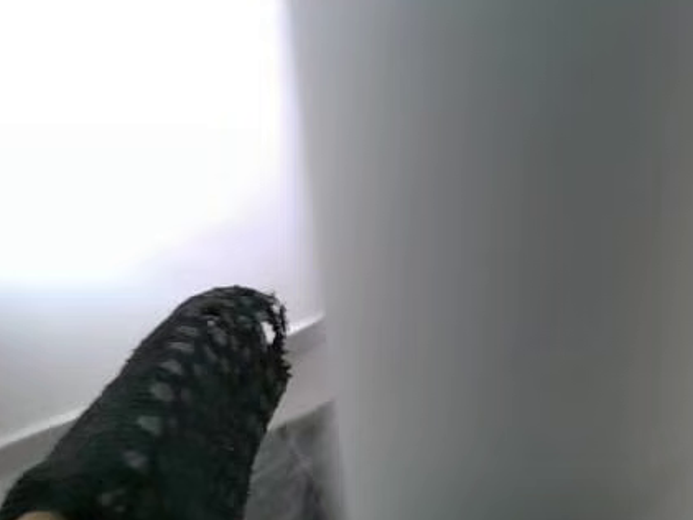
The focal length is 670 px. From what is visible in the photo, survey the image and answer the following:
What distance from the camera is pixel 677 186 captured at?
0.156ft

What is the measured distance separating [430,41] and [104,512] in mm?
49

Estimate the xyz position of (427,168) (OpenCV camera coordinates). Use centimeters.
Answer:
(0.6, -0.7, 5.1)

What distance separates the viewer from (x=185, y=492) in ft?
0.219

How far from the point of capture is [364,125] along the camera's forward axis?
0.176ft

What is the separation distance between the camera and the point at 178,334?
80 mm

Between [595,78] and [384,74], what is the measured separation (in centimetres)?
1.5

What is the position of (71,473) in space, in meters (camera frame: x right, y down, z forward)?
(-0.025, 0.019, 0.062)

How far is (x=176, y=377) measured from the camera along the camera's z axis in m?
0.073

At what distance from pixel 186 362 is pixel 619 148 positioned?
2.01 inches

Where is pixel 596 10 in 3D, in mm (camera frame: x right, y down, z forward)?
(16, -16, 43)

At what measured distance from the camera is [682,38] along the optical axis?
43 mm

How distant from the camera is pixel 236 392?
80 mm

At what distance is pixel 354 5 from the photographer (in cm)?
5.0

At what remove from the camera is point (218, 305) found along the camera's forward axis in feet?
0.295
